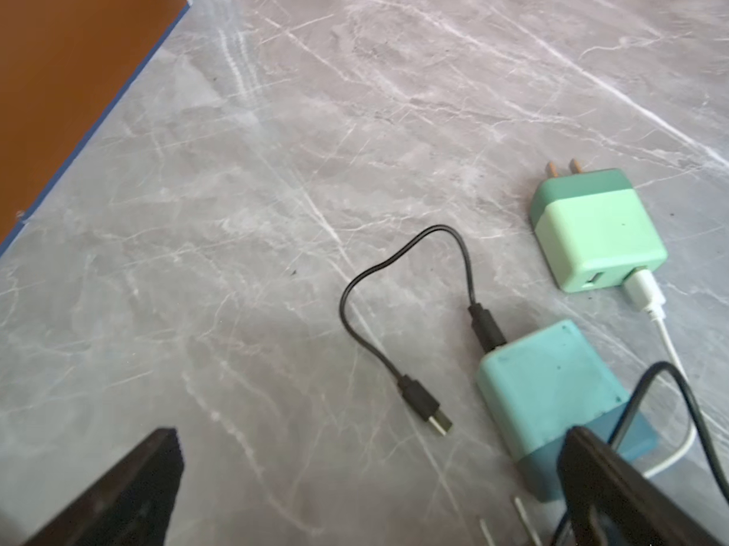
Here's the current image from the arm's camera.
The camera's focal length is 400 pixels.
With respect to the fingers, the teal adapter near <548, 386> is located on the right.
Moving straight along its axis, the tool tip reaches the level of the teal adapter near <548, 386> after 35 millimetres.
